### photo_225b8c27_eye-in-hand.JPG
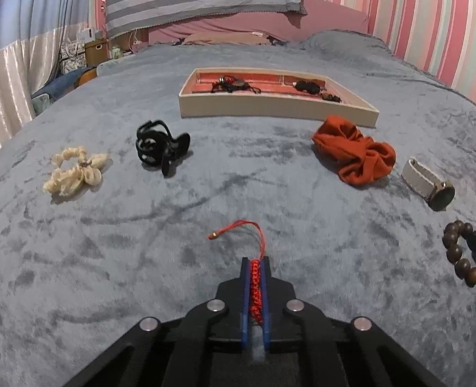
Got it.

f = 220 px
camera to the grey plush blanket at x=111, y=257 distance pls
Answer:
~0.139 m
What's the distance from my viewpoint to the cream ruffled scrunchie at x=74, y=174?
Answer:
~0.178 m
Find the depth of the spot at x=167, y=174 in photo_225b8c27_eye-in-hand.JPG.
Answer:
~0.206 m
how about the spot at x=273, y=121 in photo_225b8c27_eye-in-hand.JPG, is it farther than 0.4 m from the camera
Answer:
no
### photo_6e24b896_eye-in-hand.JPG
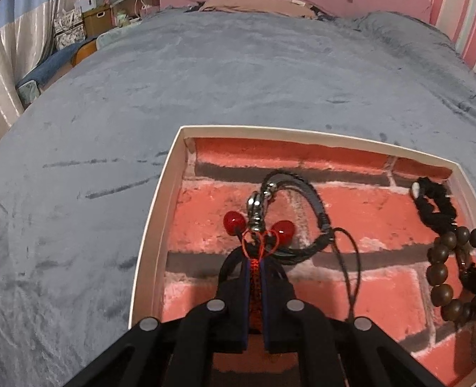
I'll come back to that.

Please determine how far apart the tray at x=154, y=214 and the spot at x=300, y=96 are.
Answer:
~0.253 m
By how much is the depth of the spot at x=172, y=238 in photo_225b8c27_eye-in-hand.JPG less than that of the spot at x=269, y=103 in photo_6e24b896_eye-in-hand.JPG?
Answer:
0.109 m
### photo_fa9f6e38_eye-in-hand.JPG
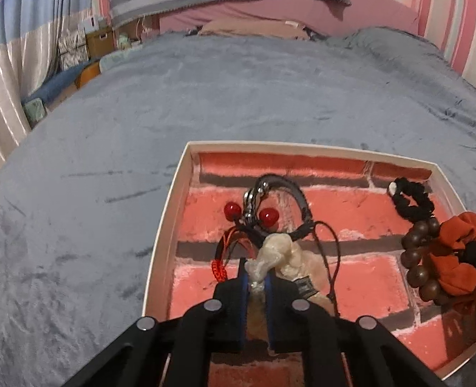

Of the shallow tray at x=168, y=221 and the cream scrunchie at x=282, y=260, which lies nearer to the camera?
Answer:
the cream scrunchie
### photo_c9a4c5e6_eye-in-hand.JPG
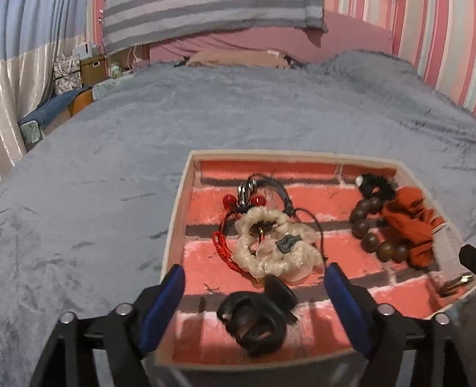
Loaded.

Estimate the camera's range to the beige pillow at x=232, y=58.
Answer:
~1.253 m
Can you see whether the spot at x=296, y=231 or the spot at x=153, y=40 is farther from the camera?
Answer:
the spot at x=153, y=40
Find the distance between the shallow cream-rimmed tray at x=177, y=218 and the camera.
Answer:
~0.196 m
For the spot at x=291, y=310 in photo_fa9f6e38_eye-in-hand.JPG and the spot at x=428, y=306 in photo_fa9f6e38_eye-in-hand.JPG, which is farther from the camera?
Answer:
the spot at x=428, y=306 in photo_fa9f6e38_eye-in-hand.JPG
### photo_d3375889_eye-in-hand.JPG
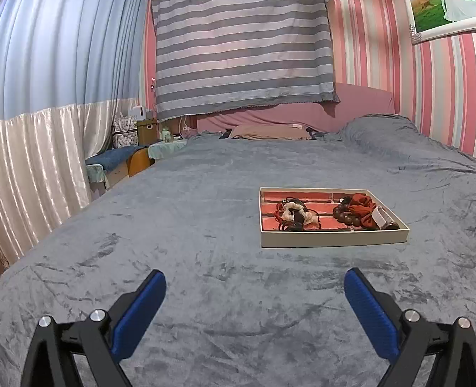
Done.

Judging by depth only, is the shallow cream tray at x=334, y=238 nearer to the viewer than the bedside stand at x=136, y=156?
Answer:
yes
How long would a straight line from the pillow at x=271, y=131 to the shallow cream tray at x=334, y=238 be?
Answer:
~1.522 m
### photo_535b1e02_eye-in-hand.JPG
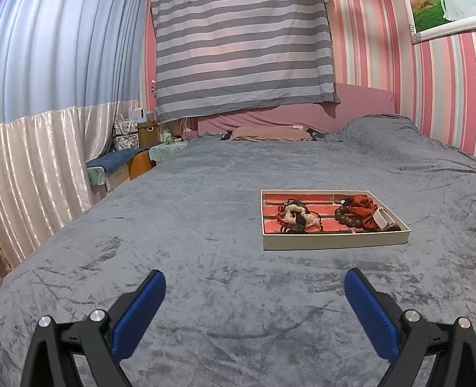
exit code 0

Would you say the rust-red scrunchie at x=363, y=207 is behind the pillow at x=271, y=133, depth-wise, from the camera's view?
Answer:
no
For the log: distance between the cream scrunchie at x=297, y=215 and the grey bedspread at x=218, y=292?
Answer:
~0.241 m
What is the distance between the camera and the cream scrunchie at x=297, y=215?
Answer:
~0.457 m
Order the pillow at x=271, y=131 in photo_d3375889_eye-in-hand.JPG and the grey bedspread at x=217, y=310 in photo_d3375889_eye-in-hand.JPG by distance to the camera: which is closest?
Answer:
the grey bedspread
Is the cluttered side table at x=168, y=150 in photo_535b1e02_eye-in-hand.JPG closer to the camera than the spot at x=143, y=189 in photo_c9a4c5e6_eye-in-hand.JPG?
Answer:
no
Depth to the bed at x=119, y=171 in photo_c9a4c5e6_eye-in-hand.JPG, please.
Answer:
~0.308 m
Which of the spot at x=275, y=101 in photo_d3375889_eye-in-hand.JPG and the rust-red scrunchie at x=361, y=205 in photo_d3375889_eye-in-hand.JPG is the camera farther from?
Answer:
the spot at x=275, y=101 in photo_d3375889_eye-in-hand.JPG
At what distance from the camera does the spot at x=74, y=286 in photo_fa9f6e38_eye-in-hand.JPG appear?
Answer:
~0.145 m
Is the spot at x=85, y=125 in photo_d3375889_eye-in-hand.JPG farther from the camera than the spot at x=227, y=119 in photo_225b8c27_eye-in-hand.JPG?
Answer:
yes
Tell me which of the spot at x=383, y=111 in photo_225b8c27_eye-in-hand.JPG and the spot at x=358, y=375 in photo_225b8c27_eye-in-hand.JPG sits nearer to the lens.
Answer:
the spot at x=358, y=375 in photo_225b8c27_eye-in-hand.JPG
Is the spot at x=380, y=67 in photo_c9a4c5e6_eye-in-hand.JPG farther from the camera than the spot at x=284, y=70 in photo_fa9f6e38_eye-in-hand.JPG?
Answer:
yes
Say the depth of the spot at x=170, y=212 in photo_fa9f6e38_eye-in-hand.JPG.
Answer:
~0.169 m
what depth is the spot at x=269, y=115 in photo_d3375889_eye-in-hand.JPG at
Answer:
~1.946 m
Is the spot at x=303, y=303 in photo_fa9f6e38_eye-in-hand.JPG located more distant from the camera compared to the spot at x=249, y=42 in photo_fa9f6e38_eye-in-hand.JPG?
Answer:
no
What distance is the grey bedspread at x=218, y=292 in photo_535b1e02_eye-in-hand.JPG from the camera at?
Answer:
~0.311 m
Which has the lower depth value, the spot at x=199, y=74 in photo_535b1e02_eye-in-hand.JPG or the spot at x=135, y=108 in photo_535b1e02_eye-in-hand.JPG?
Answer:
the spot at x=199, y=74 in photo_535b1e02_eye-in-hand.JPG
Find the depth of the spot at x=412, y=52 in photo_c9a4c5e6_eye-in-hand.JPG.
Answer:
~1.029 m
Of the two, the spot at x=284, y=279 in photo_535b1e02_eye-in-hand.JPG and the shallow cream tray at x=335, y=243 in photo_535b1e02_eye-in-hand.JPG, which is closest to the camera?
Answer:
the spot at x=284, y=279 in photo_535b1e02_eye-in-hand.JPG
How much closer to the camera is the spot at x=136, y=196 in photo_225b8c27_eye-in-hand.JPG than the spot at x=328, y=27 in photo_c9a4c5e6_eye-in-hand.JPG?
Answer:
1.049 m
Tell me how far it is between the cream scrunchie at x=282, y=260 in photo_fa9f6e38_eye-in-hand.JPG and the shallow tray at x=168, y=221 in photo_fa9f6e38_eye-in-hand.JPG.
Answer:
~0.094 m
